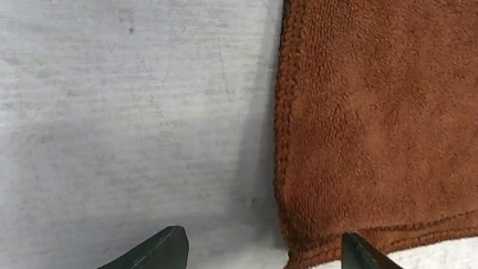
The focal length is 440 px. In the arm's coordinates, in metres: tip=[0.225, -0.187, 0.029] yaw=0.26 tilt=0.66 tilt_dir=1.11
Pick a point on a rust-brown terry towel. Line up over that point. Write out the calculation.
Rust-brown terry towel: at (454, 79)
Spot straight below the gripper: (243, 220)
Offset right in the picture ~ 0.088 m
Offset up in the picture ~ 0.047 m
Picture right, in the arm's axes = (cos(yaw), sin(yaw)) = (cos(0.26), sin(0.26)) = (0.966, 0.257)
Picture up, in the arm's axes = (-sin(yaw), cos(yaw)) = (-0.257, 0.966)
Move = offset right * picture right + offset up * picture up = 0.088 * (0.966, 0.257) + 0.047 * (-0.257, 0.966) = (0.073, 0.068) m
New position = tip + move = (0.225, -0.187) + (0.073, 0.068) = (0.298, -0.119) m
Distance to move = sqrt(0.073**2 + 0.068**2) = 0.100 m
Already lined up (within 0.02 m)? 0.100 >= 0.02, so no
